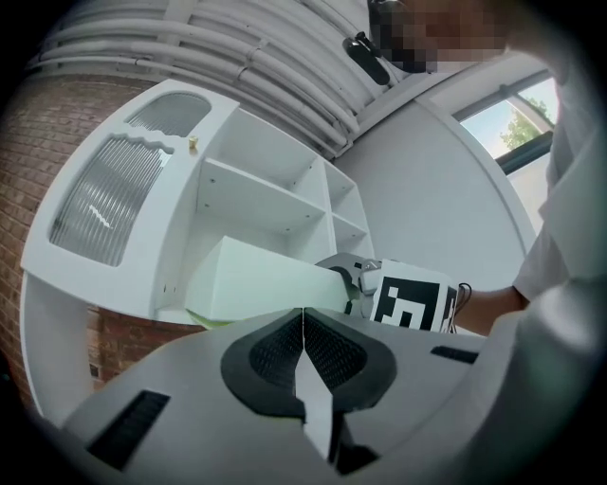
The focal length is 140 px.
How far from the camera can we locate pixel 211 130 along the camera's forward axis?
270mm

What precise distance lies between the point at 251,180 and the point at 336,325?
36.1 cm

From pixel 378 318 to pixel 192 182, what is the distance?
14.99 inches

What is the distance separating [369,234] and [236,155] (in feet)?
2.379

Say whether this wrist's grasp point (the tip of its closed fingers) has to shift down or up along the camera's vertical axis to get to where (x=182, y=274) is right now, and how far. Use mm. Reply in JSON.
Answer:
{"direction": "down", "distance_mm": 48}

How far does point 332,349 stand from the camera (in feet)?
0.231

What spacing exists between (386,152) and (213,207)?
1.329 metres

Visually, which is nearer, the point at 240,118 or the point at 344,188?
the point at 240,118

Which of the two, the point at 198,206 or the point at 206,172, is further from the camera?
the point at 198,206

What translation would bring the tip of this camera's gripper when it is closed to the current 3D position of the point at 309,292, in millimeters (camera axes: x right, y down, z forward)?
(-1, 2, 40)

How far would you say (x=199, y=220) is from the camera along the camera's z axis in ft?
1.416

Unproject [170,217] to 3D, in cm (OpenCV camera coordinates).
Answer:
(-21.3, -3.8, 17.9)

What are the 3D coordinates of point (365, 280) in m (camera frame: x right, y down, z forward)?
(0.064, 0.041, 0.137)

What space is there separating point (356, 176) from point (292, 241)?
1.013 m

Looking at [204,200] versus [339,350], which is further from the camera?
[204,200]

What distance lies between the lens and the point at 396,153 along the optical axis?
927mm

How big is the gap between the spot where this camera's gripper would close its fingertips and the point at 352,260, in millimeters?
102

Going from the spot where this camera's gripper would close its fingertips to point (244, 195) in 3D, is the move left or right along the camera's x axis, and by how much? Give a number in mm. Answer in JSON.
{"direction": "left", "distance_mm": 177}

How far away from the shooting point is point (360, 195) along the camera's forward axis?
114.1 cm

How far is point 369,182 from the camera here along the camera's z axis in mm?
1101

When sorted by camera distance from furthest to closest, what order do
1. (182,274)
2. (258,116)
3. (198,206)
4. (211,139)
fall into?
(258,116) → (198,206) → (182,274) → (211,139)

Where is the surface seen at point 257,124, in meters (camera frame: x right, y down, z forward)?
(-0.175, -0.449, 0.448)

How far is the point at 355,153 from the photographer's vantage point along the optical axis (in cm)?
127.5

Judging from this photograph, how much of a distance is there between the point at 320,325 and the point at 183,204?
31.2cm

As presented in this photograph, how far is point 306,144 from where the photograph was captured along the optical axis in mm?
1278

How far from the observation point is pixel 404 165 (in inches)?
34.35

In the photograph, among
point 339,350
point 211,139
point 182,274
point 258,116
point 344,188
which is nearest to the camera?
point 339,350
